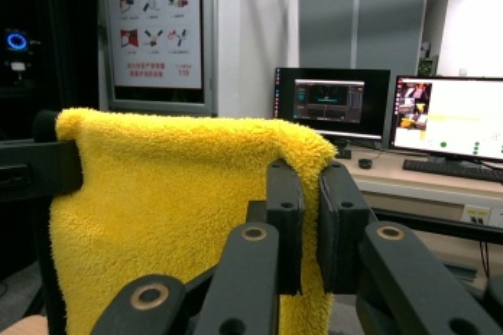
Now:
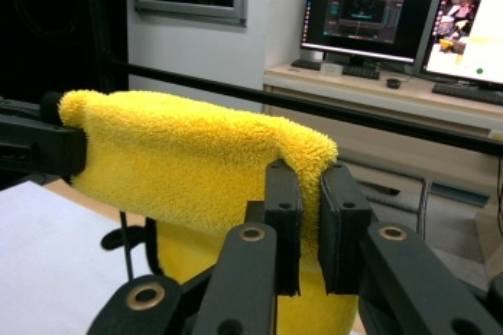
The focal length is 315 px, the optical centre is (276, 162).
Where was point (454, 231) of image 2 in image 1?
hidden
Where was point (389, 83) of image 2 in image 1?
[361, 163]
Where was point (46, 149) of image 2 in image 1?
moved
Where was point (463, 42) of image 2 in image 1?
[423, 119]
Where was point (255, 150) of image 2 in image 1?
moved
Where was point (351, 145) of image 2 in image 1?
hidden
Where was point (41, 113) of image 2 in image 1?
moved
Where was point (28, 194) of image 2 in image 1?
out of view
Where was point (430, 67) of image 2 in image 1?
[397, 142]
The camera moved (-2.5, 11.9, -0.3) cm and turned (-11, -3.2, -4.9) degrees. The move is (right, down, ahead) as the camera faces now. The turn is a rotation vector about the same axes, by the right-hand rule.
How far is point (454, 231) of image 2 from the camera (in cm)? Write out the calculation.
Match in image 1: hidden, so can't triangulate
Depth by eye ≈ 169.4 cm
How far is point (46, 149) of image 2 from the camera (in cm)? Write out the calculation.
Match in image 1: it moved, so can't triangulate
Depth by eye ≈ 14.0 cm
